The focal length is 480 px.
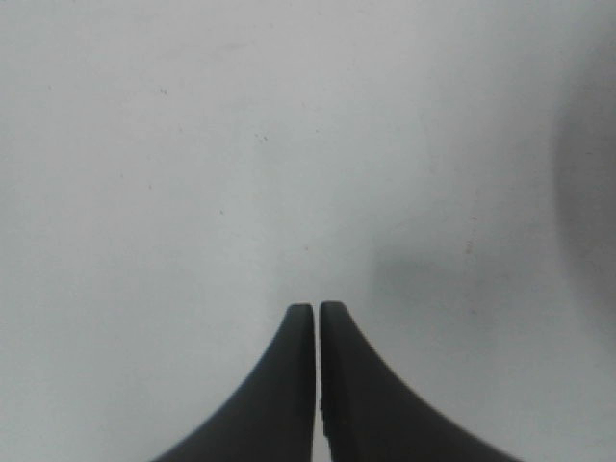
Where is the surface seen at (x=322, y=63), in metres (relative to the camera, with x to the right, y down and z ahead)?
(0.004, -0.050, 0.159)

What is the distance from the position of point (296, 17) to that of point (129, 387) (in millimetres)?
138

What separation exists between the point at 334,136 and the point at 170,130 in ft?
0.19

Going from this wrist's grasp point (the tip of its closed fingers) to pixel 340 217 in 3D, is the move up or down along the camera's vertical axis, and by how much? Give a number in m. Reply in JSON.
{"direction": "up", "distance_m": 0.030}

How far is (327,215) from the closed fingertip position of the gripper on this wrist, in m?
0.05

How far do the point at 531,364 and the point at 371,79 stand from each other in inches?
4.02

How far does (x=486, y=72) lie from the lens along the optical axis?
151 mm

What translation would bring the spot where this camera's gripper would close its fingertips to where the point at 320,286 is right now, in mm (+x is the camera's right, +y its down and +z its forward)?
(3, -7, 38)

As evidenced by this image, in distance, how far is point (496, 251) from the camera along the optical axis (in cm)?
15.0

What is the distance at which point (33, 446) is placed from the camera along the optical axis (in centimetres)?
17.5

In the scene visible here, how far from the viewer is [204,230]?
16.4 centimetres

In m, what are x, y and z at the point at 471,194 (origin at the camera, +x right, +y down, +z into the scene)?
(0.051, -0.006, 0.151)

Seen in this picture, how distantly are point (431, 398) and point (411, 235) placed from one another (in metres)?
0.05

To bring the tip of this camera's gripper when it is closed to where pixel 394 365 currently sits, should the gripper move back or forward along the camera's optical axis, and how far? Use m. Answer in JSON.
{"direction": "forward", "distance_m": 0.035}

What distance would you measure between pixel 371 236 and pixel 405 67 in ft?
0.18

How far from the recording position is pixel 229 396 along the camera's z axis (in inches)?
6.40

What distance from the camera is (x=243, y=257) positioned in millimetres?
162

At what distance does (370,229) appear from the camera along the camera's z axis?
15.6 cm

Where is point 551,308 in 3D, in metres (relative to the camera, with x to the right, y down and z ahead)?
(0.074, 0.029, 0.148)

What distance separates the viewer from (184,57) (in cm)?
16.6

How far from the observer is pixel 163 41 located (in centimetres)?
16.7
